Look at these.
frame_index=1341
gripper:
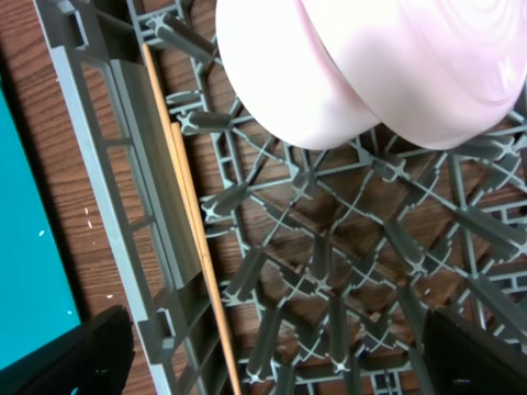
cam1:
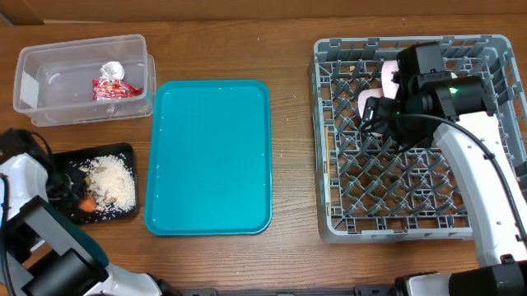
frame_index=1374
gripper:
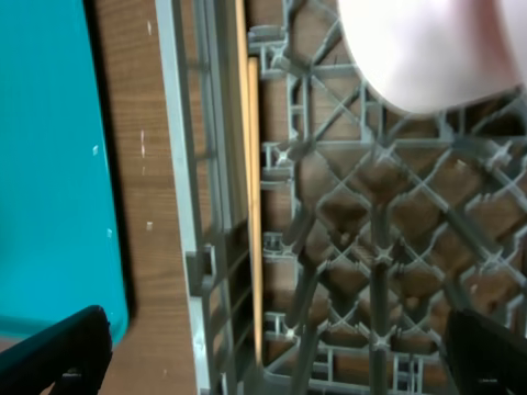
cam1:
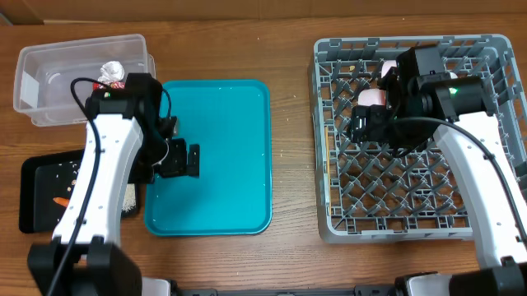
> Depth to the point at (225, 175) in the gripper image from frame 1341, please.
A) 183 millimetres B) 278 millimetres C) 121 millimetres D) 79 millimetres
B
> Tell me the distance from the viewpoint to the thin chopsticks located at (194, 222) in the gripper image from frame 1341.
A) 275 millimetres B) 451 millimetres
A
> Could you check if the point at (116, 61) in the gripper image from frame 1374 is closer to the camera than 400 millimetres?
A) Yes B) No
A
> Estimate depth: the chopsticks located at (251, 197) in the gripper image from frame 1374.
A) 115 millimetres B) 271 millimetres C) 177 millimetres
B
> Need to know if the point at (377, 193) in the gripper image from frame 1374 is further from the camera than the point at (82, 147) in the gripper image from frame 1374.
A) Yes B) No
B
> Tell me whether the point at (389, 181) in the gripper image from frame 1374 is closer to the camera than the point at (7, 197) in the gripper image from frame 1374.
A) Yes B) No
A
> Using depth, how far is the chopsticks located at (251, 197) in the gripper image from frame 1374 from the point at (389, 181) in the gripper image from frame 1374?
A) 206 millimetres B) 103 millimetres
B
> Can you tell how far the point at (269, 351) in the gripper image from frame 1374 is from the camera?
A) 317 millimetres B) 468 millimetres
A
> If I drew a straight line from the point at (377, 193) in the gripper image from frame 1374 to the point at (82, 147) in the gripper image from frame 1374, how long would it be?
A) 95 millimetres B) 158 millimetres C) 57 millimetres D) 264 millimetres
D
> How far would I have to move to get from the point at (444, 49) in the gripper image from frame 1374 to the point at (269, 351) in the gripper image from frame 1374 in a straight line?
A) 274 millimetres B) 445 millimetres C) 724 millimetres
A
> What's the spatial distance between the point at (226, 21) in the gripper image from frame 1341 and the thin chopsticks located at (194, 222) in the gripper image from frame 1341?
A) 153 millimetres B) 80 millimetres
A
